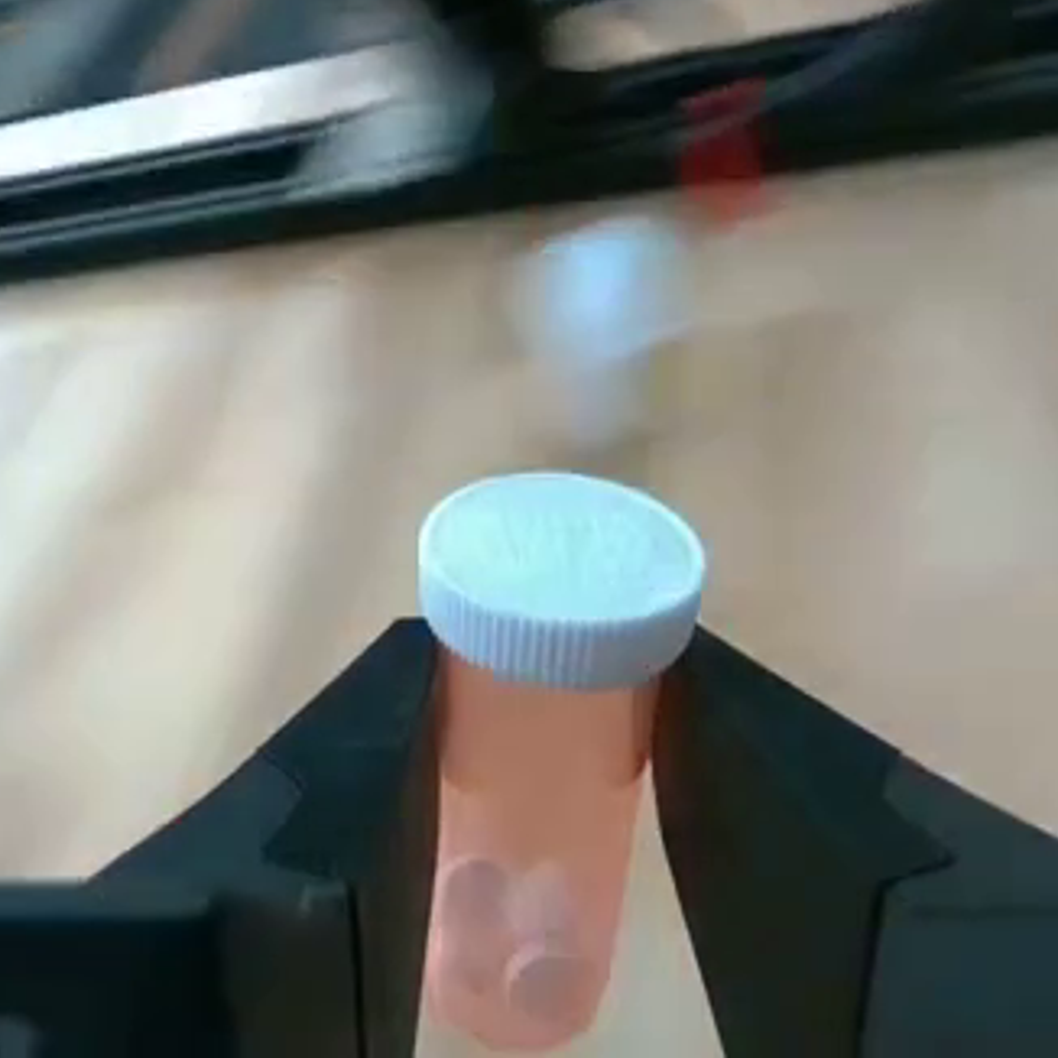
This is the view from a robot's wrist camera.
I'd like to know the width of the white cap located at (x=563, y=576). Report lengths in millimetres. 25
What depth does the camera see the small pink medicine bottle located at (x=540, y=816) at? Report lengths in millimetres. 101
